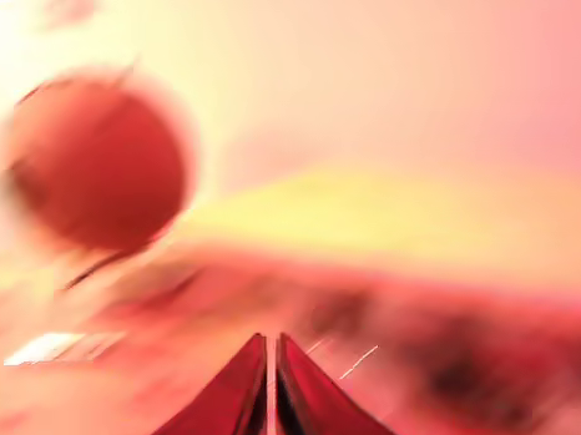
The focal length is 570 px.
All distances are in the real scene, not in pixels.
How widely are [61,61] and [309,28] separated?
0.499 meters

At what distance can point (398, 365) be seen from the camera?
19.28 inches

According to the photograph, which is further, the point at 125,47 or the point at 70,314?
the point at 125,47

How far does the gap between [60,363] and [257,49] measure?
0.524 metres

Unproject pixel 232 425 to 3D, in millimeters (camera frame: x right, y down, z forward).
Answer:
(-9, 32, 87)

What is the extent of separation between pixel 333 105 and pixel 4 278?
0.612 meters

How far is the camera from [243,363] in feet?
0.366

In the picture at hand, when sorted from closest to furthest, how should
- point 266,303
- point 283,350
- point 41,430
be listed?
point 283,350 → point 41,430 → point 266,303

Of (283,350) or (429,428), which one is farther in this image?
(429,428)

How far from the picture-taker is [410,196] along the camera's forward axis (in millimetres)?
652

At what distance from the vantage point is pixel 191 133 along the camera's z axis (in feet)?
3.211

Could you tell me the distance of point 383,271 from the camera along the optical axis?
44.0 centimetres

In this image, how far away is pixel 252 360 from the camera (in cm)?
11.3

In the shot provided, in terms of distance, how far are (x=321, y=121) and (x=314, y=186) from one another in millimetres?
159

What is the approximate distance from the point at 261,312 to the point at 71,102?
33.5 cm

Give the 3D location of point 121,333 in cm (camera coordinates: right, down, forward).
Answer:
(-21.0, 14.5, 69.4)

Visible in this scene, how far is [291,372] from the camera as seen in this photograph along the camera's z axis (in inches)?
4.25

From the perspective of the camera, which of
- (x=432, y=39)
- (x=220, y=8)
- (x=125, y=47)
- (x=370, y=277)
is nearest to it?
(x=370, y=277)

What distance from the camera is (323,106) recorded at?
0.853 meters

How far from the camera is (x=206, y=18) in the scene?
87.8cm

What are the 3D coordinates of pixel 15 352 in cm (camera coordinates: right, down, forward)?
(-33.5, 16.5, 67.5)

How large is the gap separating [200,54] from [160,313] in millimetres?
424
